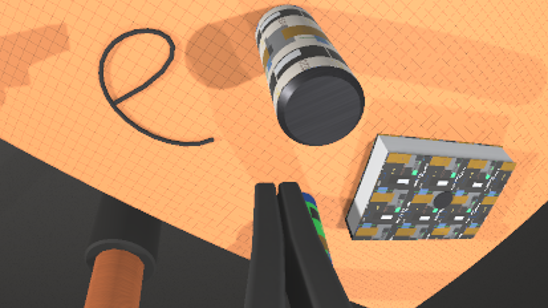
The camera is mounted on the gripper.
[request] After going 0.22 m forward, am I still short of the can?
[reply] no
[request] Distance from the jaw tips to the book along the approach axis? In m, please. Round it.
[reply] around 0.22 m
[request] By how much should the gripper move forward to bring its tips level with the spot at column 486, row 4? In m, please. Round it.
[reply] around 0.25 m
